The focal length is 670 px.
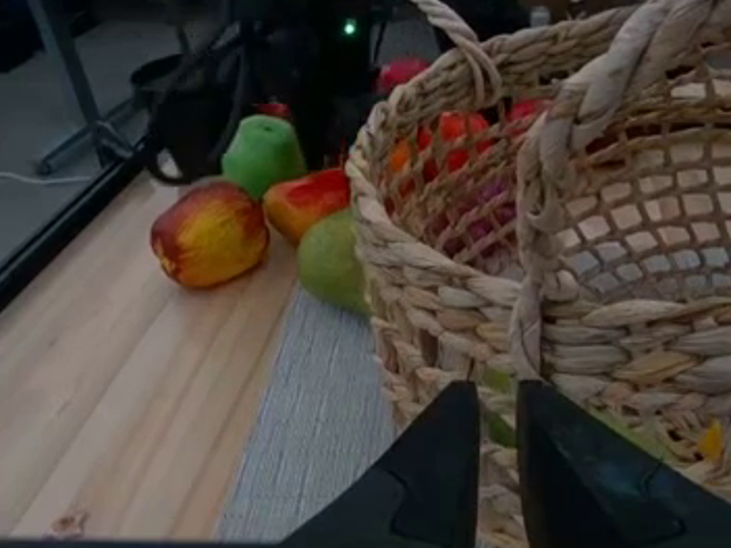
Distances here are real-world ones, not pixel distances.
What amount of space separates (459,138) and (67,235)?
41.7 centimetres

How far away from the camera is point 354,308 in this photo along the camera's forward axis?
0.490 metres

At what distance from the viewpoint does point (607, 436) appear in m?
0.080

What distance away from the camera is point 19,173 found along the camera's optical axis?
121.23 inches

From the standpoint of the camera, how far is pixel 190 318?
52.5cm

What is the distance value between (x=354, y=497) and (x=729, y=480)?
0.155 meters

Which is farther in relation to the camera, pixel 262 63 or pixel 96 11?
pixel 96 11

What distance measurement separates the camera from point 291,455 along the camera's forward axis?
40.0cm

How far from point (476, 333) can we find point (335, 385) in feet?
0.815

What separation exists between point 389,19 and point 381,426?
0.991 feet

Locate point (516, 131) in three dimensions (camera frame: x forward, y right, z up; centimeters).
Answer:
(38.6, 8.8, 8.2)

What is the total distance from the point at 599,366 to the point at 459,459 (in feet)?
0.383

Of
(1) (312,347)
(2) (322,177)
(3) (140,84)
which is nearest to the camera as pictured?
(1) (312,347)

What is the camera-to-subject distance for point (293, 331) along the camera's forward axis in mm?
498

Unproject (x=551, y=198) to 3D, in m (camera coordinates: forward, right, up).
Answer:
(0.154, 0.044, 0.018)

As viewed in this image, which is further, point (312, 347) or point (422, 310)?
point (312, 347)

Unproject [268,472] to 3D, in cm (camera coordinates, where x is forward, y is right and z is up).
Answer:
(39.1, -5.4, -11.4)

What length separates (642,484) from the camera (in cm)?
6.7

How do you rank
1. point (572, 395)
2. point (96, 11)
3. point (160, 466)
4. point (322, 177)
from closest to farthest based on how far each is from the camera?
point (572, 395)
point (160, 466)
point (322, 177)
point (96, 11)

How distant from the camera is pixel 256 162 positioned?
0.627 m

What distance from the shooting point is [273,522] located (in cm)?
36.3

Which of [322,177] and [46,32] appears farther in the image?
[46,32]

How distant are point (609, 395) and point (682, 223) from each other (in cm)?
25.7
